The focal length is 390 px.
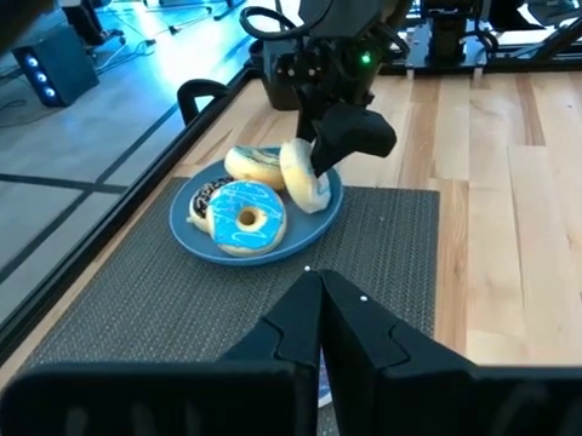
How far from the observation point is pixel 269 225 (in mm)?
402

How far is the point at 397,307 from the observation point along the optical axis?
358 millimetres

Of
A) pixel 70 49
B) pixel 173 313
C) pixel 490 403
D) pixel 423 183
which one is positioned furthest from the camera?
pixel 70 49

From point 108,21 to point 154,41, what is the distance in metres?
0.988

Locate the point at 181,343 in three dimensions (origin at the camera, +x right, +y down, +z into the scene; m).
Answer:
(-0.102, 0.116, 0.361)

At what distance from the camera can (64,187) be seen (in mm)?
2468

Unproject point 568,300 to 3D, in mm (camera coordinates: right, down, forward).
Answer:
(241, 72, 340)

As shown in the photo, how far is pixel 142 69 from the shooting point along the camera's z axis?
4.011m

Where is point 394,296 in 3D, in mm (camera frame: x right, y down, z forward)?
(97, 73, 368)

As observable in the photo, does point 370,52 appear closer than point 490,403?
No

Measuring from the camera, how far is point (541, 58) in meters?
0.663

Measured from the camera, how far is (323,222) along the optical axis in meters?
0.437

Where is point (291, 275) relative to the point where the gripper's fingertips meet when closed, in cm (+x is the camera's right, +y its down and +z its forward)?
(-0.8, 3.9, 29.6)

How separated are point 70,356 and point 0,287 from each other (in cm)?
190.1

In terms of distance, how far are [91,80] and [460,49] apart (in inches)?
158.38

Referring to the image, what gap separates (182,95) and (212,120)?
0.108 metres

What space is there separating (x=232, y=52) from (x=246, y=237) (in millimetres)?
3985

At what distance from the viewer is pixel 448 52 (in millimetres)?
693

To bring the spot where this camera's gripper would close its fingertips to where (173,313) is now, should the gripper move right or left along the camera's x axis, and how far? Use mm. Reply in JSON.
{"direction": "left", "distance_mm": 126}

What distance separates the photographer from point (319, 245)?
43.2 centimetres

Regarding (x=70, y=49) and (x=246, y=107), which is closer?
(x=246, y=107)

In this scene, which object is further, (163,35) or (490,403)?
(163,35)

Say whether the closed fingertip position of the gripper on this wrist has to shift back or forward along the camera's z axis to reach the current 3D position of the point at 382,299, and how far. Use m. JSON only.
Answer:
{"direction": "forward", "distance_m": 0.258}

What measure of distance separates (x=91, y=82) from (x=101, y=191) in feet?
6.787

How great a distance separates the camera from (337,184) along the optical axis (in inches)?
17.43

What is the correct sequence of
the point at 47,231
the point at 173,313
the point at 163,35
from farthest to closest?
the point at 163,35 > the point at 47,231 > the point at 173,313

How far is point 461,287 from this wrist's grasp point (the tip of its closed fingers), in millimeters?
299
